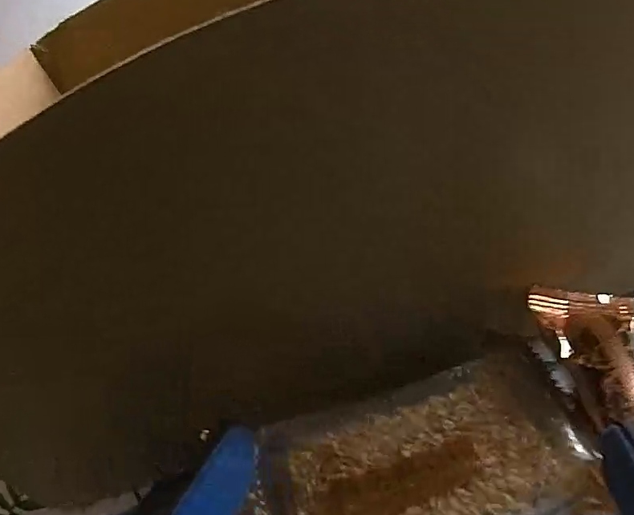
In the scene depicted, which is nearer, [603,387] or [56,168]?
[56,168]

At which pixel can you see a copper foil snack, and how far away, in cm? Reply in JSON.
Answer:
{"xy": [611, 371], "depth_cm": 10.5}

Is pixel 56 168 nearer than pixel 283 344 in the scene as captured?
Yes

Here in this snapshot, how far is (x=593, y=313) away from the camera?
0.374 feet

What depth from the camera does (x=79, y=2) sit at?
1541 mm

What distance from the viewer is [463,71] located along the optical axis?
0.265 feet

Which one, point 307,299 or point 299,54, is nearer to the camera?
point 299,54

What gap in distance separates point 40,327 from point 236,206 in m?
0.054

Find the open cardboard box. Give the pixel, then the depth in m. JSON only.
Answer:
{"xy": [354, 147], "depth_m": 0.087}

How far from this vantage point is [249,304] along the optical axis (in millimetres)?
107

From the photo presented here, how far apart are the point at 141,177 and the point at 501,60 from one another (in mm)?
67

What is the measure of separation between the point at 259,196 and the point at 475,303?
0.067 meters

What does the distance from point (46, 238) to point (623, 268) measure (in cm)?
15.4

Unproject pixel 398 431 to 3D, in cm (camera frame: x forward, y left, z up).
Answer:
(11.6, -1.9, -4.3)

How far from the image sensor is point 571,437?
0.336ft

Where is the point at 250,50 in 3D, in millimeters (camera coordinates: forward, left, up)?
(72, 11, 32)

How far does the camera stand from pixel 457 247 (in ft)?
0.359

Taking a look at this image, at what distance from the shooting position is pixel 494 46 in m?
0.078

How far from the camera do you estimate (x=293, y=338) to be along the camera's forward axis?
11.7 centimetres
